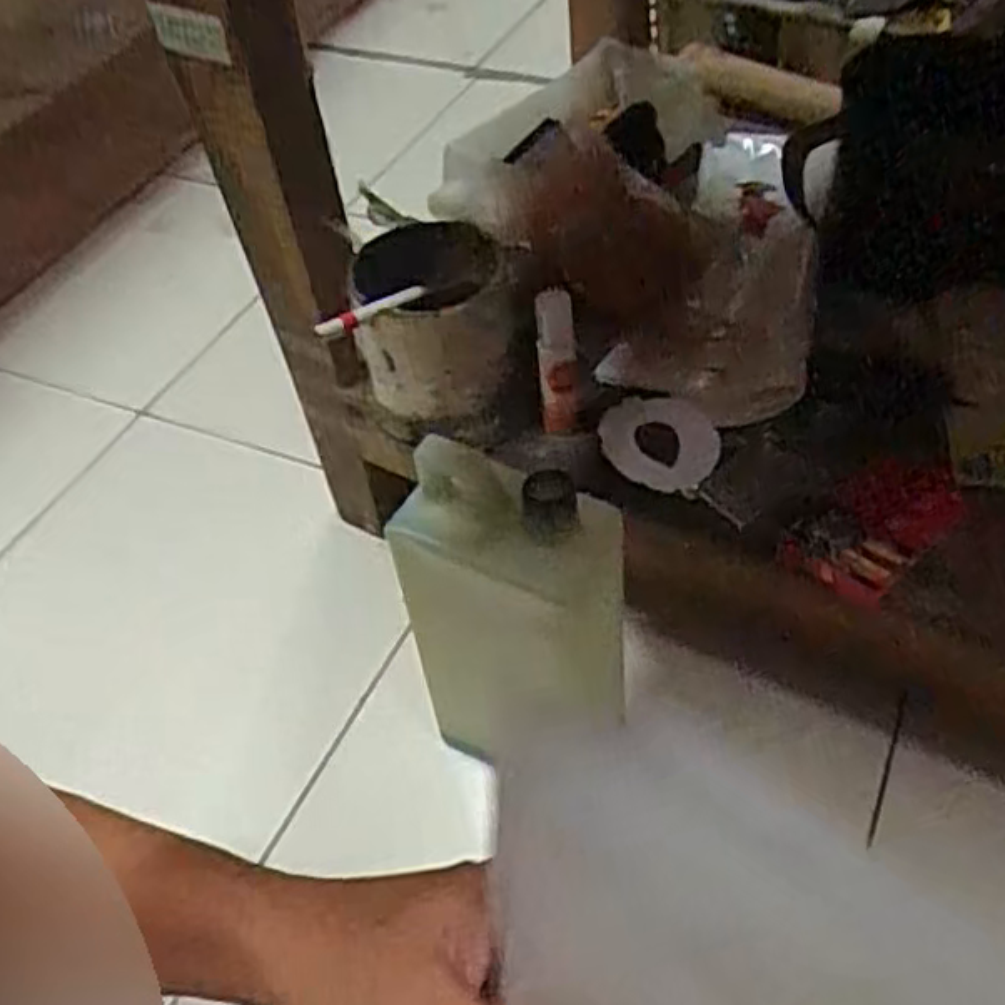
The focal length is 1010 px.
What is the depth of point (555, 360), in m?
0.524
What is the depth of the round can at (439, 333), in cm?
55.2
